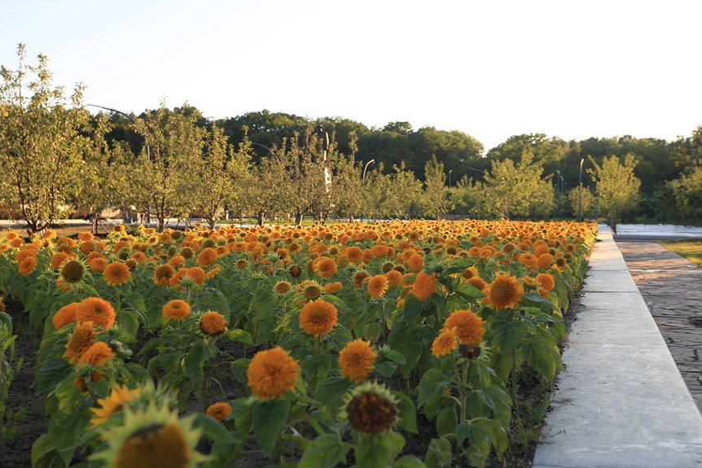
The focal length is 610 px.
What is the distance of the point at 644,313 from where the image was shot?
24.2 feet

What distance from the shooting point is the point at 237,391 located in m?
4.23

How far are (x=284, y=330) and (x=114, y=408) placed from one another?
2180 millimetres

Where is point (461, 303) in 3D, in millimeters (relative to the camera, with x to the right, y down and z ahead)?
(652, 408, 3550)

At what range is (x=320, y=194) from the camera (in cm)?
2453

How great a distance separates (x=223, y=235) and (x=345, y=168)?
1982cm

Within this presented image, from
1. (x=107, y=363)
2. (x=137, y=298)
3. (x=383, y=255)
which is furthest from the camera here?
(x=383, y=255)

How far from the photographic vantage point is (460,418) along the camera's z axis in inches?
114

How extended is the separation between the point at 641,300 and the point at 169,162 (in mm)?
12963

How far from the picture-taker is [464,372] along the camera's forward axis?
281 centimetres

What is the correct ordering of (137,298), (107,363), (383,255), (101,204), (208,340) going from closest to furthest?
(107,363) < (208,340) < (137,298) < (383,255) < (101,204)

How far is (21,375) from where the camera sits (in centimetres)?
472

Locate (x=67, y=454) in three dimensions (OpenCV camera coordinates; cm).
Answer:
(-111, 87, 249)

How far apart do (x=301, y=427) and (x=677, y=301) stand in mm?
8399

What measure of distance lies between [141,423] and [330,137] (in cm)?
7689

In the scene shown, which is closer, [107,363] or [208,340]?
[107,363]

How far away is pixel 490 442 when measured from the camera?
111 inches

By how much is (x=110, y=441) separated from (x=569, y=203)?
177 feet

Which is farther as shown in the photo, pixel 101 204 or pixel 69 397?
pixel 101 204

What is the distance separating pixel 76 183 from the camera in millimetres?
13194

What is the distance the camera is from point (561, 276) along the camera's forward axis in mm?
5800

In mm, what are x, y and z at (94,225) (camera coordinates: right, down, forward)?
(-7746, -241, 19236)

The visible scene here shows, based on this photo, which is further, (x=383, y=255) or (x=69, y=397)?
(x=383, y=255)
